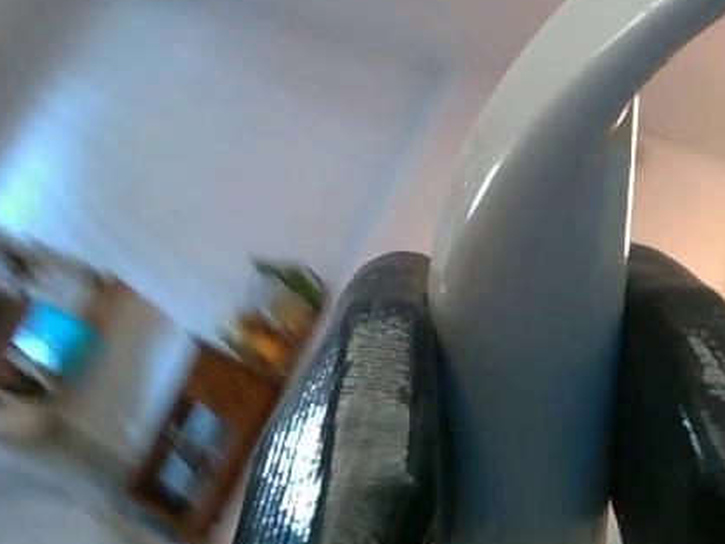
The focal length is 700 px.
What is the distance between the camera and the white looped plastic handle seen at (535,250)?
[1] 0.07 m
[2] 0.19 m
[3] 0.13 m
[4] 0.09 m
1

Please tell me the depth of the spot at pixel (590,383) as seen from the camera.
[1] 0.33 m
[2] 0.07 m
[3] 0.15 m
2

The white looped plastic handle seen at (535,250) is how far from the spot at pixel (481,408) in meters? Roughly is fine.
0.02 m

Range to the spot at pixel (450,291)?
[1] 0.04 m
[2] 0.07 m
2

